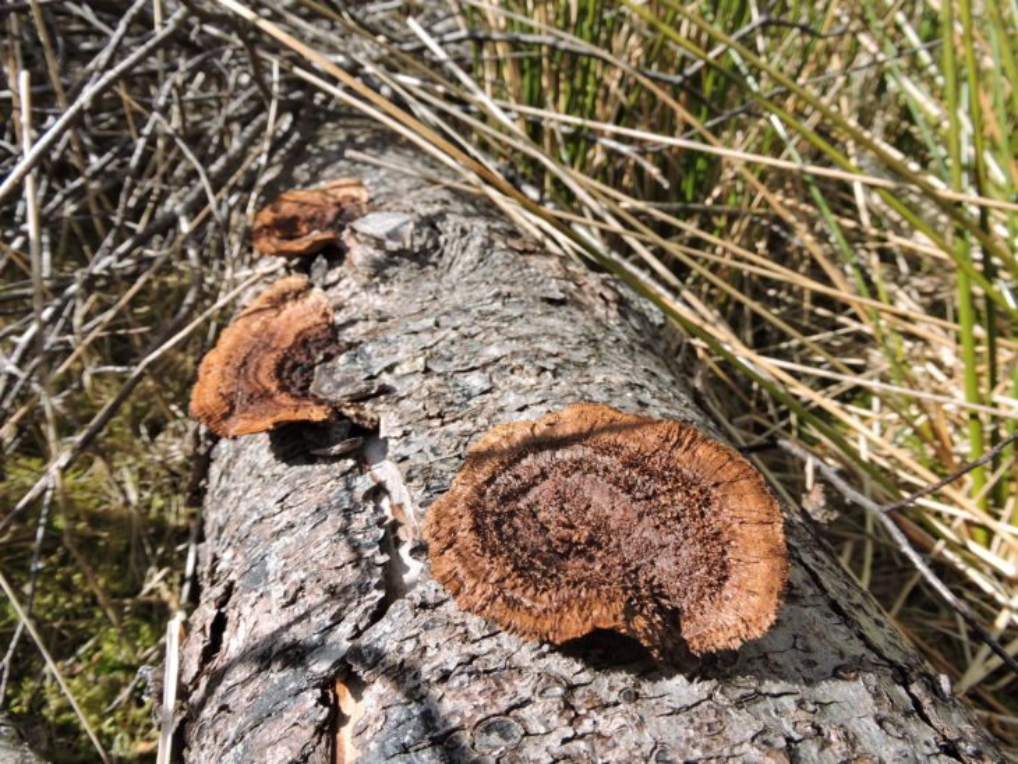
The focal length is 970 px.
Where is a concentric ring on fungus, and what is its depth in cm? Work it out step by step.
Pixel: (611, 533)
Edge pixels: (430, 510), (784, 555)
Apparent size = √((784 − 430)² + (555 − 510)²) = 357 px
Physical size ≈ 8.9 cm
Distance = focal length × physical size ÷ apparent size = 970 × 8.9 ÷ 357 = 24.2 cm
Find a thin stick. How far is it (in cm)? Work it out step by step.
Pixel: (904, 548)
Edge pixels: (784, 439), (1015, 674)
Apparent size = √((1015 − 784)² + (674 − 439)²) = 330 px
Physical size ≈ 10.2 cm
Distance = focal length × physical size ÷ apparent size = 970 × 10.2 ÷ 330 = 30.0 cm
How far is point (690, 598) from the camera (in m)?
0.235
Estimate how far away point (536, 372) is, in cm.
31.8
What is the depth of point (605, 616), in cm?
22.5
